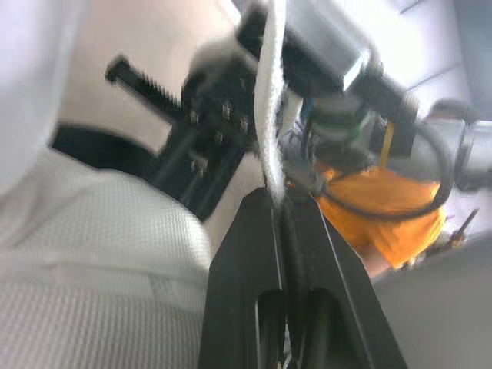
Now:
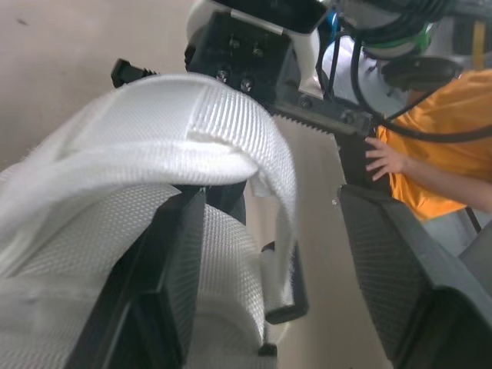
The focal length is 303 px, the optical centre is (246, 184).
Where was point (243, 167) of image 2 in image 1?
moved
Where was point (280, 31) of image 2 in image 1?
[284, 95]
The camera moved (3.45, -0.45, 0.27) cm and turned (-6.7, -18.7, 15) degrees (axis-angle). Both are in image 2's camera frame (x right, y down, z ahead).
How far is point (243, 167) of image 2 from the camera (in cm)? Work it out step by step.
Same point in image 1: it moved, so can't triangulate
Depth by eye ~ 7.8 cm
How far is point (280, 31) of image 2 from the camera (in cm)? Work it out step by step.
Same point in image 1: (284, 95)
Lens distortion: small
Without the rotation = (284, 95) rotated by (6.7, 18.7, -15) degrees = (362, 23)
Disparity in x = 362 - 280 = 82 px
Pixels from centre = 362 - 246 = 116 px
Depth = (focal length * move right - pixels from centre * move ahead) / disparity = (303 * 3.45 - 116 * 0.27) / 82 = (1045.35 - 31.32) / 82 = 1014.03 / 82 = 12.4 cm
